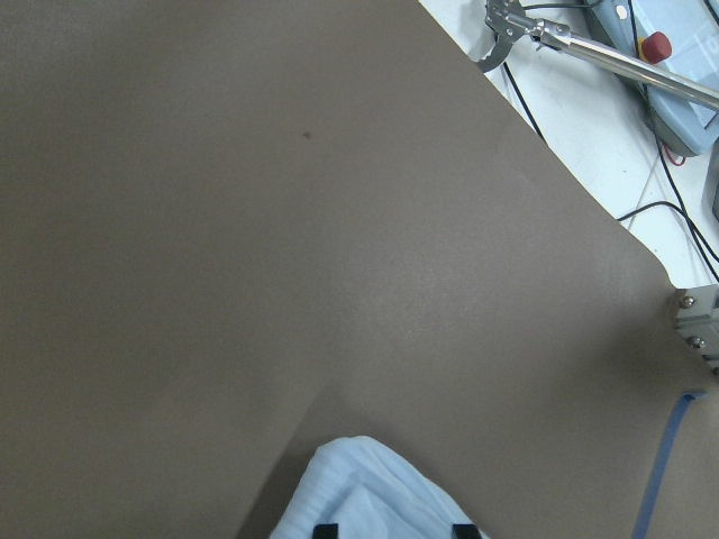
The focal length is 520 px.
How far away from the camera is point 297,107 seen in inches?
9.47

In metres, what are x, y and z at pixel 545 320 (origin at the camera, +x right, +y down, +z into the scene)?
(0.102, 0.026, 0.287)

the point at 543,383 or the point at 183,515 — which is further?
the point at 543,383

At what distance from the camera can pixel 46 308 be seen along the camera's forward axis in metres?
0.177

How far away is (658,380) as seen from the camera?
1.057 feet

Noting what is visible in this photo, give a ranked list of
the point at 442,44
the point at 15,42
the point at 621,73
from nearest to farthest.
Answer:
the point at 15,42 → the point at 442,44 → the point at 621,73

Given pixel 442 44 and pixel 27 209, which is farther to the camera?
pixel 442 44

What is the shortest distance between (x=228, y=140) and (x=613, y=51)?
42.7cm

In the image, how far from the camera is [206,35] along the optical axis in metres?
0.226

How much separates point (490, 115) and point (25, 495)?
278 millimetres

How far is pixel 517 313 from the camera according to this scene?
0.278m

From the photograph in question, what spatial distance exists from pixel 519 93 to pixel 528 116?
0.072 ft

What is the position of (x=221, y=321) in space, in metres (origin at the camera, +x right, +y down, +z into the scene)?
(-0.054, 0.019, 0.203)

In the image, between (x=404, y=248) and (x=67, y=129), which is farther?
(x=404, y=248)

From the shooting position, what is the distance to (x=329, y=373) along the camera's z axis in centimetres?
22.0

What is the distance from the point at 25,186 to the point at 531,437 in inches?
9.75

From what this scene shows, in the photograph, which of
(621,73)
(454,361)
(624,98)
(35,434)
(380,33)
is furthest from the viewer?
(624,98)

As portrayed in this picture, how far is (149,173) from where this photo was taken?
0.666 feet

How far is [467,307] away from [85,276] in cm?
17.1

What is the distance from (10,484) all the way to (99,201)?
98 mm

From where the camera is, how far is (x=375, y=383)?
230 mm

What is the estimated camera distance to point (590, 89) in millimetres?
530

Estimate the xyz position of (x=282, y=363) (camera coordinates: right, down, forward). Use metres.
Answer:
(-0.031, 0.037, 0.212)
